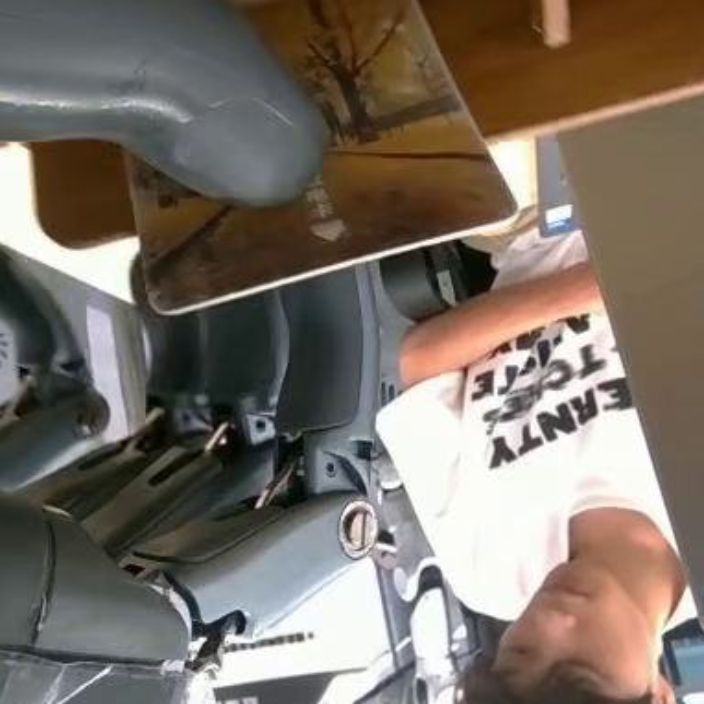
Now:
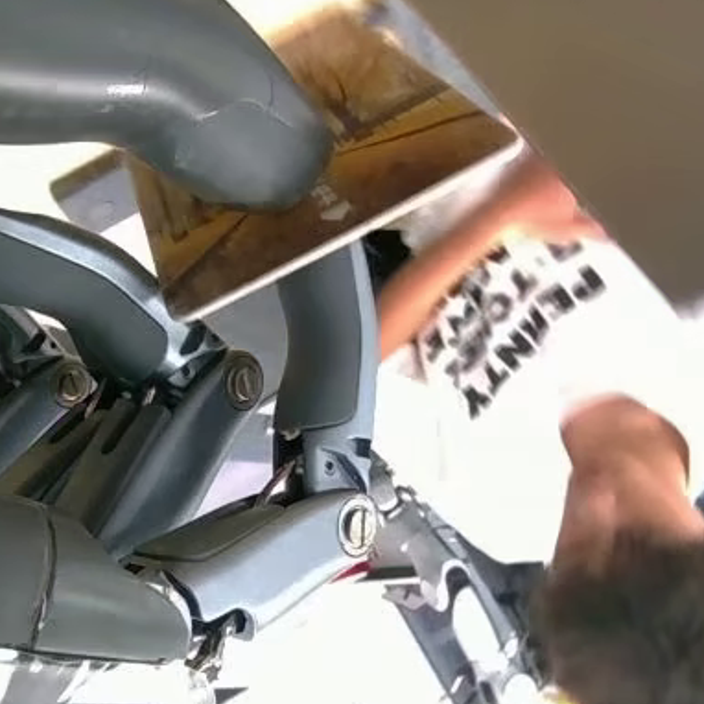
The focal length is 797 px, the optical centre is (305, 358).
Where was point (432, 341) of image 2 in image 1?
[481, 380]
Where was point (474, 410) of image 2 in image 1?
[496, 460]
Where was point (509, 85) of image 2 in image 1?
[610, 262]
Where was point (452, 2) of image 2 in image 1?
[587, 135]
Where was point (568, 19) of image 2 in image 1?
[702, 213]
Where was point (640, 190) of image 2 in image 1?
[700, 453]
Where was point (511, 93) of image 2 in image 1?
[609, 272]
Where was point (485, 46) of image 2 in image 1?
[602, 204]
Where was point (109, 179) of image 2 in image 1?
hidden
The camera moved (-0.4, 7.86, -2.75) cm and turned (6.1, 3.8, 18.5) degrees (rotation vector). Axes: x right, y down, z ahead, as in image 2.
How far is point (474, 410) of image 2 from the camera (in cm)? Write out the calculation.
In image 1: (496, 460)
Lens distortion: small
Without the rotation = (496, 460) rotated by (-6.1, -3.8, -18.5) degrees = (480, 486)
Shift in y = 486 - 410 = 76 px
Pixels from centre = 486 - 358 = 128 px
Depth = (focal length · move down - pixels from centre · move ahead) / shift = (797 · 7.86 - 128 · (-2.75)) / 76 = (6264.42 - (-352)) / 76 = 6616.42 / 76 = 87.1 cm
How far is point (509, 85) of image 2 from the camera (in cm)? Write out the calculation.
In image 1: (610, 262)
Lens distortion: small
Without the rotation = (610, 262) rotated by (-6.1, -3.8, -18.5) degrees = (517, 267)
Shift in y = 267 - 85 = 182 px
Pixels from centre = 267 - 358 = -91 px
Depth = (focal length · move down - pixels from centre · move ahead) / shift = (797 · 7.86 - (-91) · (-2.75)) / 182 = (6264.42 - 250.25) / 182 = 6014.17 / 182 = 33.0 cm
